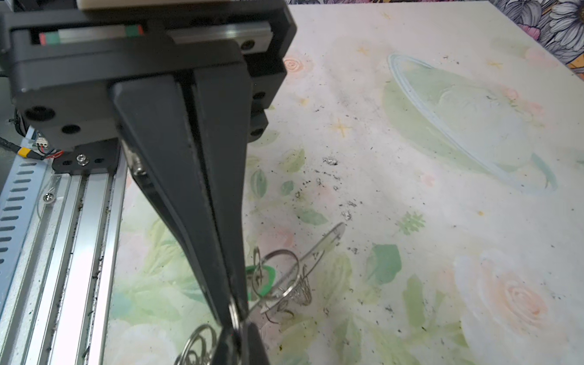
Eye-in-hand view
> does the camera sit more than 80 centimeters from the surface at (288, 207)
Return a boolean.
false
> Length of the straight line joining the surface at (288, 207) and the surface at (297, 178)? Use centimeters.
4.0 centimeters
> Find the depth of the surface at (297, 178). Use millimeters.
355 millimeters
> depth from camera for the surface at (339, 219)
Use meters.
0.337 meters
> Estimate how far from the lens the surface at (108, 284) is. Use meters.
0.250 meters
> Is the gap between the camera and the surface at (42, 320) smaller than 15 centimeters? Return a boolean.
false
